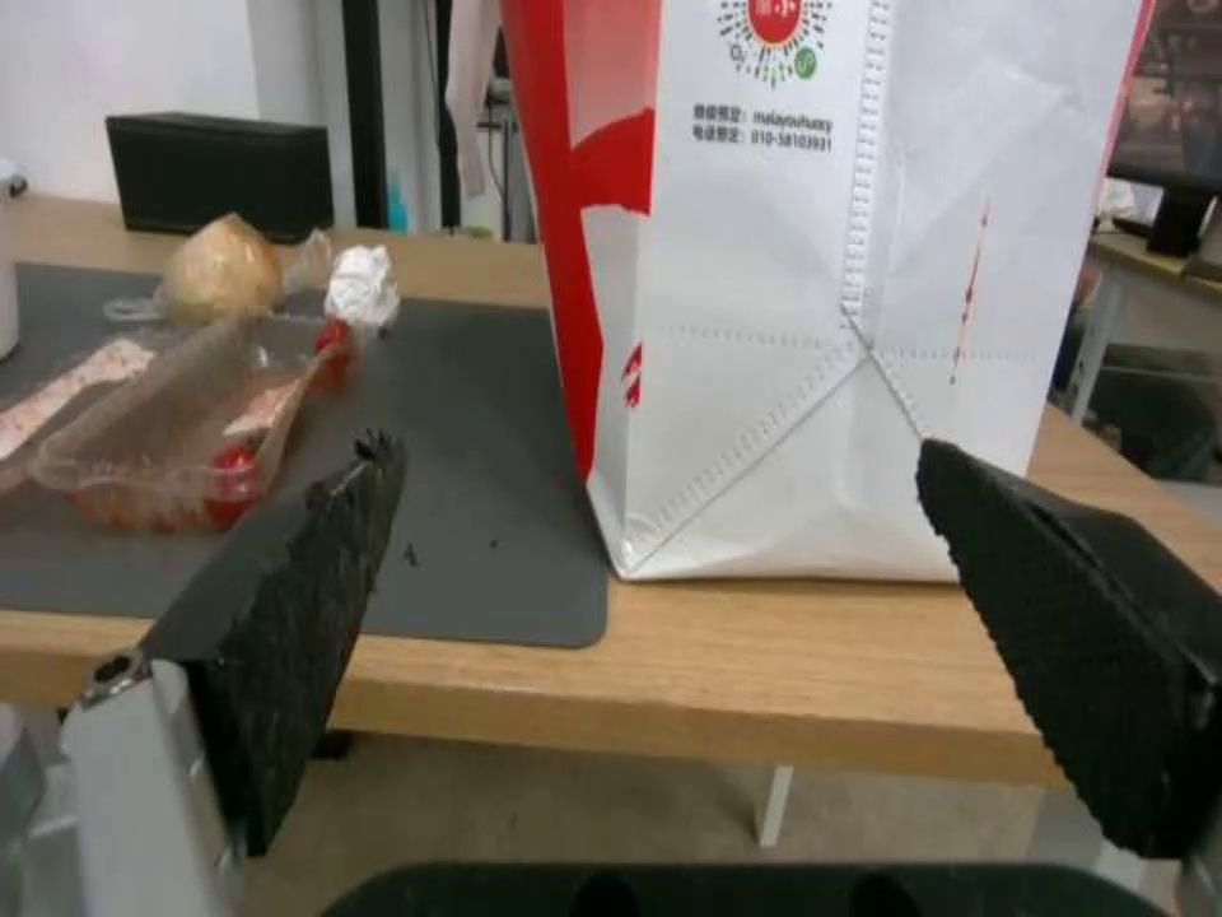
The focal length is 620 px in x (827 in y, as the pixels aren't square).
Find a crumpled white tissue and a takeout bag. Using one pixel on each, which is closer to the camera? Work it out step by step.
Crumpled white tissue: pixel (363, 285), depth ≈ 53.3 cm
Takeout bag: pixel (816, 282), depth ≈ 26.9 cm
Comparison: 26.9 < 53.3
Answer: takeout bag
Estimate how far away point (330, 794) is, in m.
1.090
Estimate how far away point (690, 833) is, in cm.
112.4
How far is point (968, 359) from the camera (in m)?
0.276
